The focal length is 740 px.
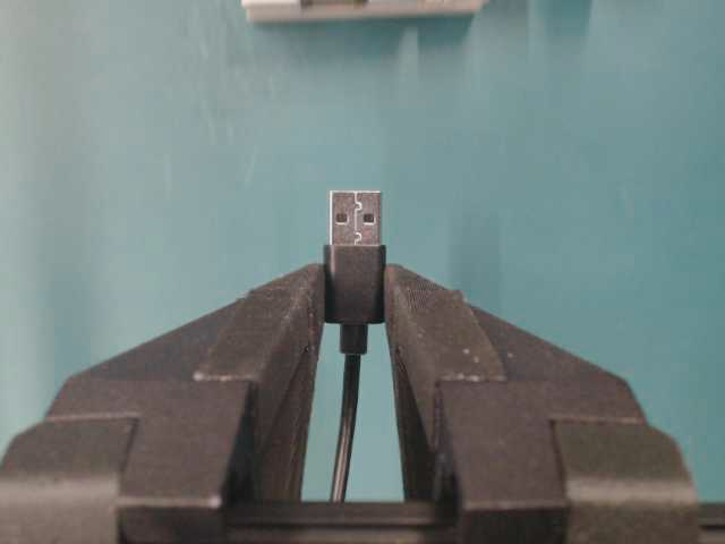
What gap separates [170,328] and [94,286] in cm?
2.3

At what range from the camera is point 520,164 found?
0.208 m

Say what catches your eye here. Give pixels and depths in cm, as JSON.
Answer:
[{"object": "connector", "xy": [356, 279], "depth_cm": 16.4}]

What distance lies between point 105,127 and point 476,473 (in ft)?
0.524

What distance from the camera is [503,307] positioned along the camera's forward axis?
0.693 feet

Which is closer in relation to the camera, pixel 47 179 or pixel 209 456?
pixel 209 456

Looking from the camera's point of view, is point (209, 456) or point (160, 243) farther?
point (160, 243)

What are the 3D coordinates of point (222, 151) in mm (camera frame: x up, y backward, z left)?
(35, -198, 36)

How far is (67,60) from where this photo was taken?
0.192 metres

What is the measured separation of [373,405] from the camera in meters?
0.210

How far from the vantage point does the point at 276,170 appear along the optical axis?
20.0cm

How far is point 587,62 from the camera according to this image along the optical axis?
0.207 metres

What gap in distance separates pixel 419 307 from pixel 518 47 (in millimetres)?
117

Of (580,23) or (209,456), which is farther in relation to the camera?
(580,23)

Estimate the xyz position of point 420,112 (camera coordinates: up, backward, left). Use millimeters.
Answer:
(47, -203, -17)

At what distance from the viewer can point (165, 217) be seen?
0.651 ft

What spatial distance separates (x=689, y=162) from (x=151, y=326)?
0.524 feet

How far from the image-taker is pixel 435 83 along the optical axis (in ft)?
0.665
